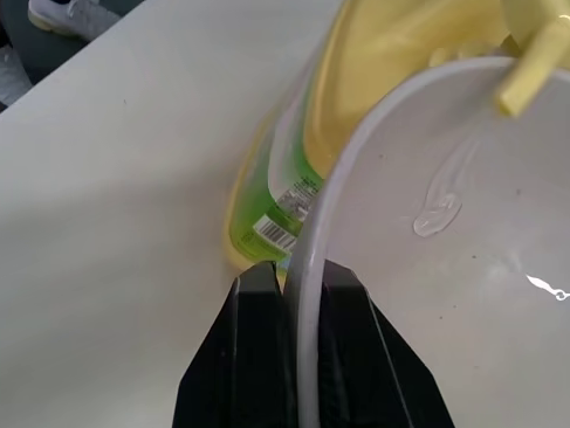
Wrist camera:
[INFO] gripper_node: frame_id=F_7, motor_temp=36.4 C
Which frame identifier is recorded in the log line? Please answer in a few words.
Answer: Frame identifier F_7
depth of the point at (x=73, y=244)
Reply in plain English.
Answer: The point at (x=73, y=244) sits about 26.7 cm away.
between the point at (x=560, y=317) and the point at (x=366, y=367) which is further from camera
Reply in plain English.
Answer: The point at (x=560, y=317) is further away.
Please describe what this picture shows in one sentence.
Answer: A black gripper holds the rim of a white bowl-like container with some clear liquid inside it, beside a yellow pump bottle with a green and white label on a pale surface.
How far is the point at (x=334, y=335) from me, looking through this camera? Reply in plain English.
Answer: The depth is 6.7 cm.
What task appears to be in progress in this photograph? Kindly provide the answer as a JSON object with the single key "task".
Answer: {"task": "dispensing liquid from a yellow pump bottle into a white bowl-like container"}
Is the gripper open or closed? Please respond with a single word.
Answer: Closed
